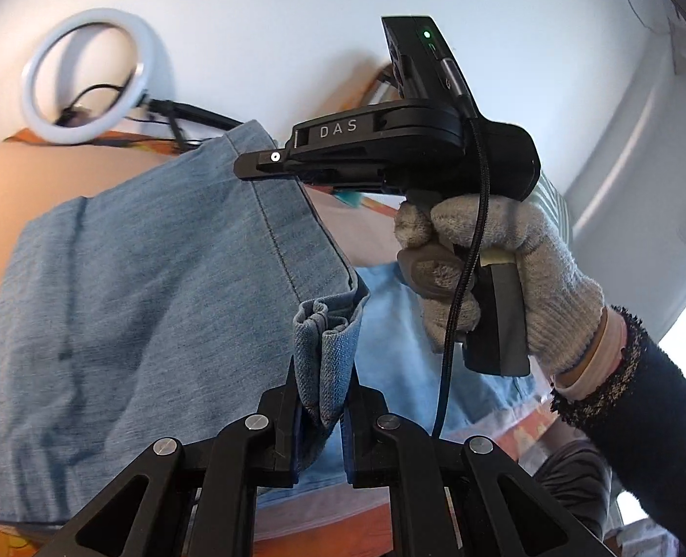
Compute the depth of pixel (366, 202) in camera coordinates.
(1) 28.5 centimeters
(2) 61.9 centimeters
(2) 61.9 centimeters
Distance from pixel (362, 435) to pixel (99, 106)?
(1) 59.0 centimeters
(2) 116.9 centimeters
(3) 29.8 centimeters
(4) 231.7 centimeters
(1) 59.0 centimeters
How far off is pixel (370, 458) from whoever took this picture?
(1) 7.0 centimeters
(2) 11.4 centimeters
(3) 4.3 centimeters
(1) 7.0 centimeters
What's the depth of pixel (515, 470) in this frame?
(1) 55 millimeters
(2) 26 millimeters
(1) 55 millimeters
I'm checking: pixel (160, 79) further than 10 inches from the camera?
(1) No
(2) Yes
(2) Yes
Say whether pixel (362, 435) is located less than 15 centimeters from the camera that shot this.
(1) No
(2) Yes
(2) Yes
